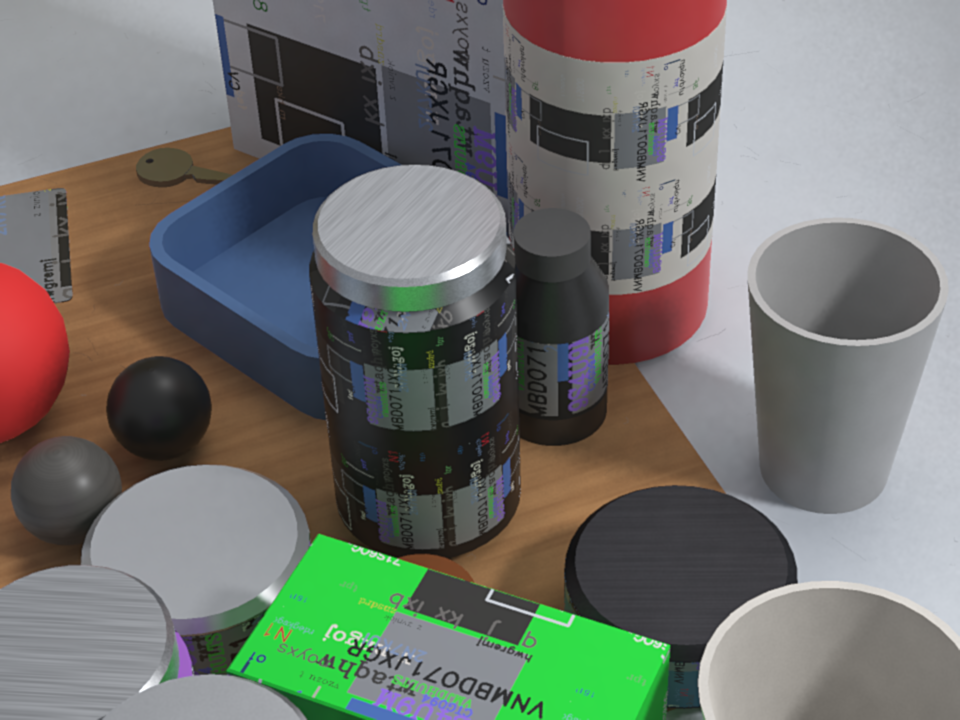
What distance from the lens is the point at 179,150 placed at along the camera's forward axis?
95.4cm

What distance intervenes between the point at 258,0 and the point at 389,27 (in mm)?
74

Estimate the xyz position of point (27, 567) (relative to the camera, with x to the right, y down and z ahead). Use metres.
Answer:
(-0.178, 0.081, 0.760)

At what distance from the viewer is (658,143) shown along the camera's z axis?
0.759 m

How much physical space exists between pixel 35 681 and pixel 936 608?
350mm

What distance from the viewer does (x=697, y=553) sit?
0.708 meters

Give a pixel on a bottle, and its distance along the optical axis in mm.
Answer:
(560, 329), 757 mm

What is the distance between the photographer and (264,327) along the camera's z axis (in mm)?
807

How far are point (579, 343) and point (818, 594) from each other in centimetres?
17.0

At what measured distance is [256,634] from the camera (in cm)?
63.5

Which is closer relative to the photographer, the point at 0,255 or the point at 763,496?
the point at 763,496

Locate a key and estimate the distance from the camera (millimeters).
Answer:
[173,169], 943 millimeters

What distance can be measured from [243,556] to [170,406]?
0.088 metres

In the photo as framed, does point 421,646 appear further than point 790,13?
No

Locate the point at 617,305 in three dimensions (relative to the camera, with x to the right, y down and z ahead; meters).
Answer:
(0.058, -0.023, 0.812)

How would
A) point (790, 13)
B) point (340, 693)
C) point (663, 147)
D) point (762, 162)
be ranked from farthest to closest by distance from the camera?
point (790, 13), point (762, 162), point (663, 147), point (340, 693)

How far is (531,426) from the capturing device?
2.609ft

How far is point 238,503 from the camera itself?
0.734 m

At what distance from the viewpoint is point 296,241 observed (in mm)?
900
